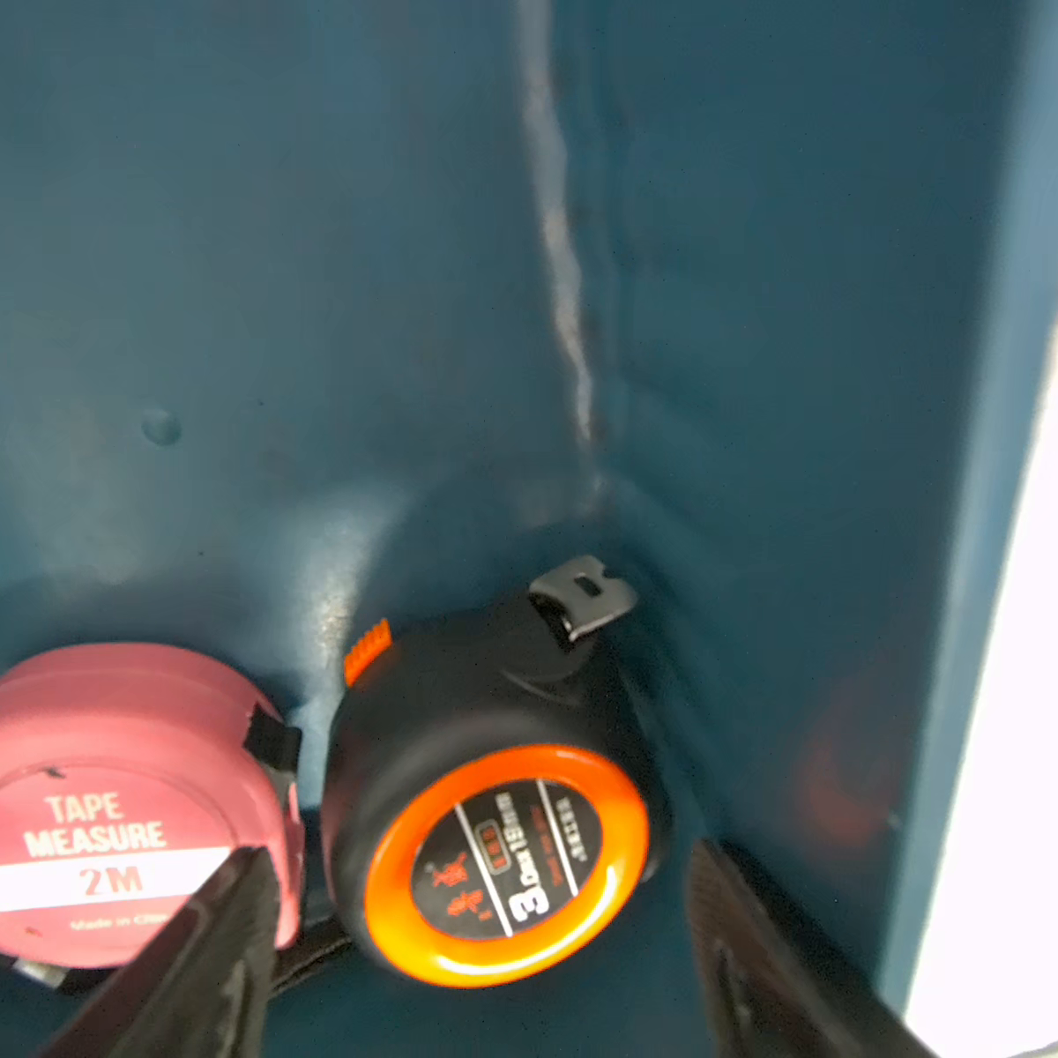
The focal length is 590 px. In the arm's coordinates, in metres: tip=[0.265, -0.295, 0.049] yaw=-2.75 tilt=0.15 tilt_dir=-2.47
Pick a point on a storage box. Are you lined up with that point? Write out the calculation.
Storage box: pixel (140, 273)
Where the gripper would land: (461, 865)
Offset right in the picture ≈ -0.041 m
Offset up in the picture ≈ 0.082 m
Picture right, in the arm's axes = (cos(yaw), sin(yaw)) = (cos(-2.75), sin(-2.75)) = (-0.924, -0.382)
Picture up, in the arm's axes = (-sin(yaw), cos(yaw)) = (0.382, -0.924)
Move = offset right × picture right + offset up × picture up = -0.041 × (-0.924, -0.382) + 0.082 × (0.382, -0.924) = (0.069, -0.060) m
New position = tip + move = (0.265, -0.295) + (0.069, -0.060) = (0.334, -0.355) m
Length of the move = √(0.069² + (-0.060)²) = 0.091 m
Lined up (within 0.02 m)? 0.091 ≥ 0.02, so no
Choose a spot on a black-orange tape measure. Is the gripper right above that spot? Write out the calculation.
Black-orange tape measure: pixel (499, 732)
Where the gripper would land: (461, 865)
Offset right in the picture ≈ 0.005 m
Offset up in the picture ≈ 0.026 m
Picture right, in the arm's axes = (cos(yaw), sin(yaw)) = (cos(-2.75), sin(-2.75)) = (-0.924, -0.382)
Picture up, in the arm's axes = (-sin(yaw), cos(yaw)) = (0.382, -0.924)
Move = offset right × picture right + offset up × picture up = 0.005 × (-0.924, -0.382) + 0.026 × (0.382, -0.924) = (0.005, -0.026) m
New position = tip + move = (0.265, -0.295) + (0.005, -0.026) = (0.270, -0.321) m
Length of the move = √(0.005² + (-0.026)²) = 0.026 m
Lined up (within 0.02 m)? 0.026 ≥ 0.02, so no
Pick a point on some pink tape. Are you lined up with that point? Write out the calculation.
Pink tape: pixel (85, 732)
Where the gripper would land: (461, 865)
Offset right in the picture ≈ -0.056 m
Offset up in the picture ≈ 0.022 m
Picture right, in the arm's axes = (cos(yaw), sin(yaw)) = (cos(-2.75), sin(-2.75)) = (-0.924, -0.382)
Picture up, in the arm's axes = (-sin(yaw), cos(yaw)) = (0.382, -0.924)
Move = offset right × picture right + offset up × picture up = -0.056 × (-0.924, -0.382) + 0.022 × (0.382, -0.924) = (0.060, 0.001) m
New position = tip + move = (0.265, -0.295) + (0.060, 0.001) = (0.325, -0.294) m
Length of the move = √(0.060² + 0.001²) = 0.060 m
Lined up (within 0.02 m)? 0.060 ≥ 0.02, so no
